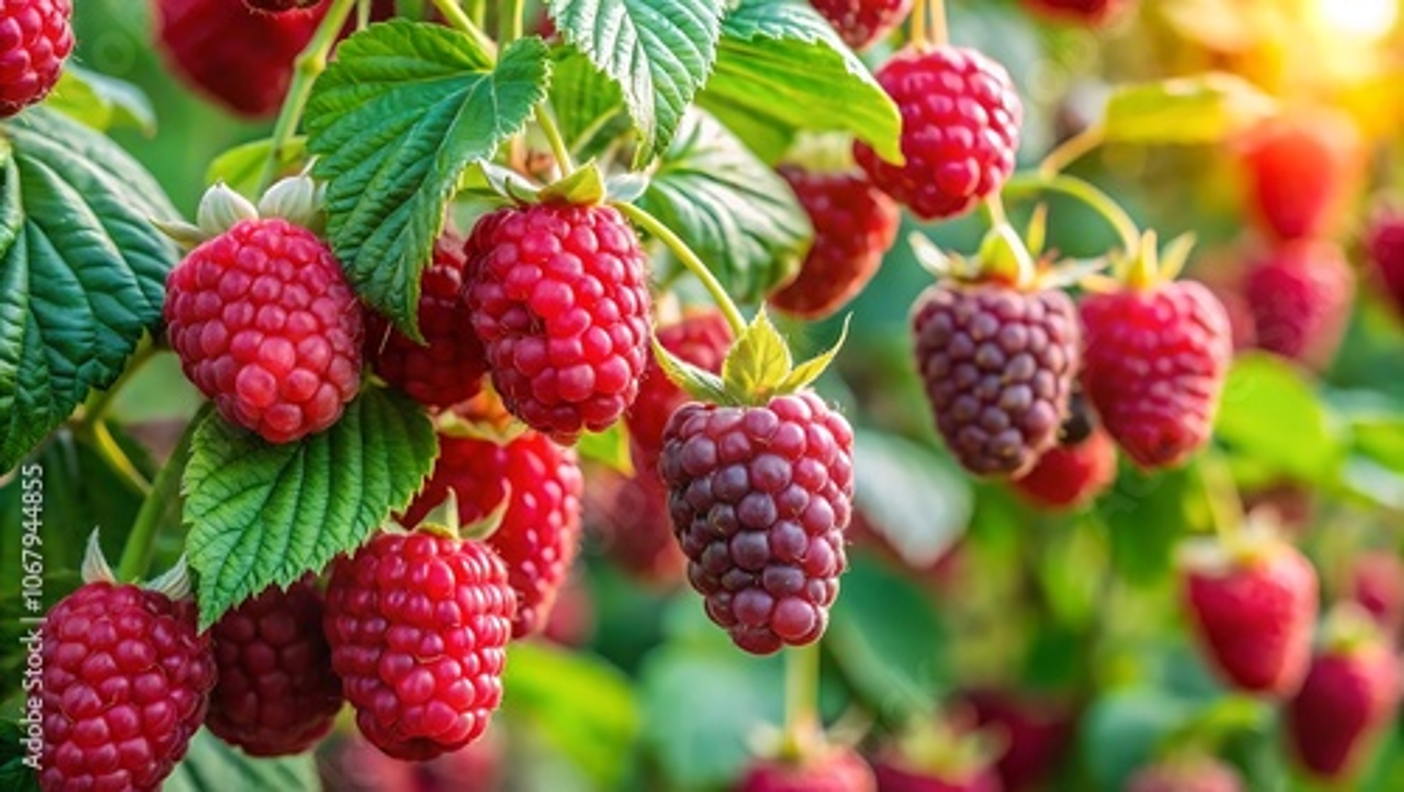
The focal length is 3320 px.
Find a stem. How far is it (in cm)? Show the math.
Pixel: (155, 509)
Edges: (124, 579), (200, 414)
Size in pixels = sqrt((200 - 124)**2 + (579 - 414)**2) = 182 px
Actual size ~ 2.0 cm
Depth = focal length * actual size / size in pixels = 3320 * 2.0 / 182 = 36.5 cm
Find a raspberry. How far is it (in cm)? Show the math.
Pixel: (762, 512)
Edges: (751, 408), (776, 650)
Size in pixels = sqrt((776 - 751)**2 + (650 - 408)**2) = 243 px
Actual size ~ 2.6 cm
Depth = focal length * actual size / size in pixels = 3320 * 2.6 / 243 = 35.5 cm
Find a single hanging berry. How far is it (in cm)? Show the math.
Pixel: (265, 318)
Edges: (217, 186), (304, 436)
Size in pixels = sqrt((304 - 217)**2 + (436 - 186)**2) = 265 px
Actual size ~ 2.7 cm
Depth = focal length * actual size / size in pixels = 3320 * 2.7 / 265 = 33.8 cm
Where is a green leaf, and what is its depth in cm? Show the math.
Pixel: (408, 144)
Edges: (352, 282), (456, 32)
Size in pixels = sqrt((456 - 352)**2 + (282 - 32)**2) = 271 px
Actual size ~ 2.9 cm
Depth = focal length * actual size / size in pixels = 3320 * 2.9 / 271 = 35.5 cm
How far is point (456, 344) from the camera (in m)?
0.360
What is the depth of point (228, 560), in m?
0.349
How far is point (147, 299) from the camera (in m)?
0.370
